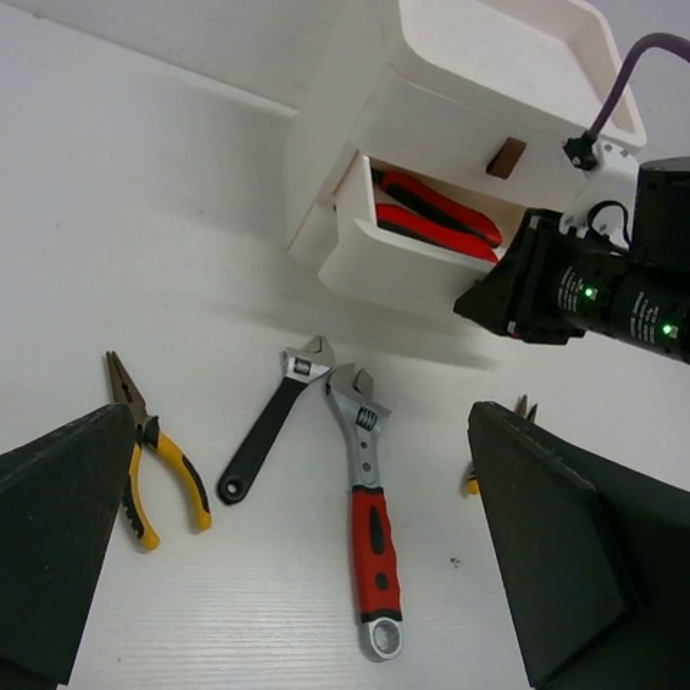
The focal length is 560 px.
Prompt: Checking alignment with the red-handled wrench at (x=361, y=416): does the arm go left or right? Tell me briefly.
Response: Right, judging by the image.

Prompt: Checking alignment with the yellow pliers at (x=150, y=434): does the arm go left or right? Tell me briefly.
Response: Left, judging by the image.

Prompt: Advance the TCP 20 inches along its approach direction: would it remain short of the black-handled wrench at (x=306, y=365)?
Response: Nope

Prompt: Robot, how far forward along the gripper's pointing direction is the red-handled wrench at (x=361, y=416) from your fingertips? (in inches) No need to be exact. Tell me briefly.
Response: Around 8 inches forward.

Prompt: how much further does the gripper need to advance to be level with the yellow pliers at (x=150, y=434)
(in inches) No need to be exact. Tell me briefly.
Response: The yellow pliers at (x=150, y=434): 6 inches.

